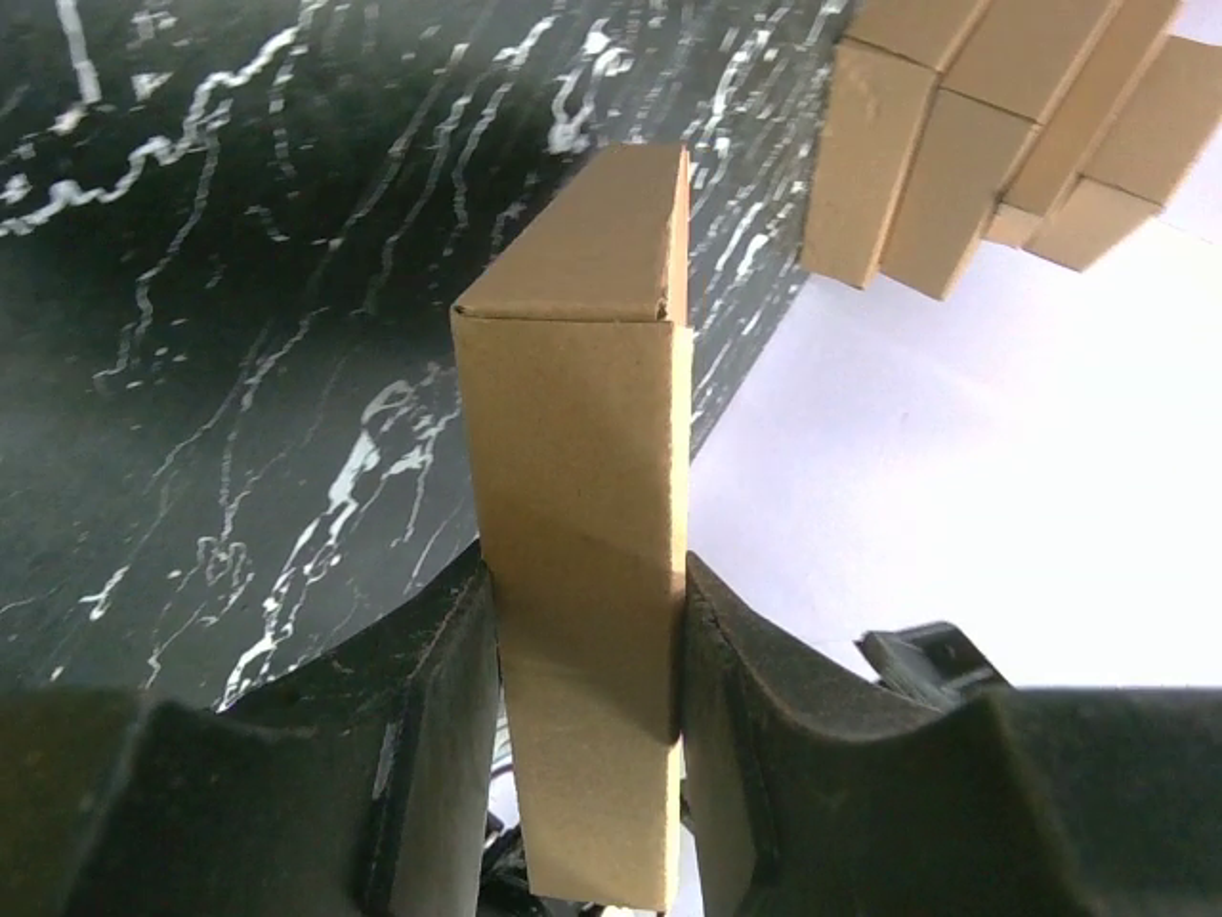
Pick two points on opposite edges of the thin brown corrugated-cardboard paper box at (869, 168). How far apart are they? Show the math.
Real span ≈ 6.2 cm
Edge pixels: (817, 153), (903, 179)
Span in the image = sqrt((903 - 817)^2 + (179 - 153)^2) = 90 px
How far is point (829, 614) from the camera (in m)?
0.76
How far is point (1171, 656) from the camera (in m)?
0.69
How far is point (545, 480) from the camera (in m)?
0.11
